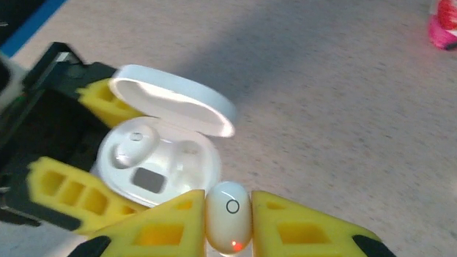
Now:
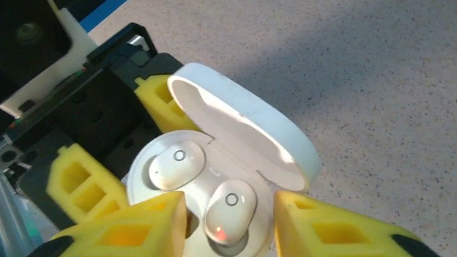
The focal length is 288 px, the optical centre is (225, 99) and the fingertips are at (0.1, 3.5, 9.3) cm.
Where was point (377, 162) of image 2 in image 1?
[311, 134]
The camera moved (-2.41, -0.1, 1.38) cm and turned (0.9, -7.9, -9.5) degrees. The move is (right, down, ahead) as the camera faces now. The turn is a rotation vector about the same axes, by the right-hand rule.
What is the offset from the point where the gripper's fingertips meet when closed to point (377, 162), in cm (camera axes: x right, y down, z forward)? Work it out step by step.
Match in image 1: (311, 134)
Lens distortion: small
With the camera's turn undone = (311, 134) rotated by (-0.9, 7.9, 9.5) degrees = (349, 158)
Shift in x = 349 − 377 = -28 px
Pixels from centre = 349 − 225 = 124 px
Depth = (focal length × move right − pixels from centre × move ahead) / shift = (288 × (-2.41) − 124 × 1.38) / (-28) = (-694.08 − 171.12) / (-28) = -865.2 / (-28) = 30.9 cm
Right of the camera ≈ 16.5 cm
Down from the camera ≈ 6.9 cm
From the fingertips = (right, down, depth) − fingertips = (16.5, 6.9, 30.9) − (0.1, 3.5, 9.3) = (16.4, 3.4, 21.6) cm
Would closing now pinch that exact spot? no
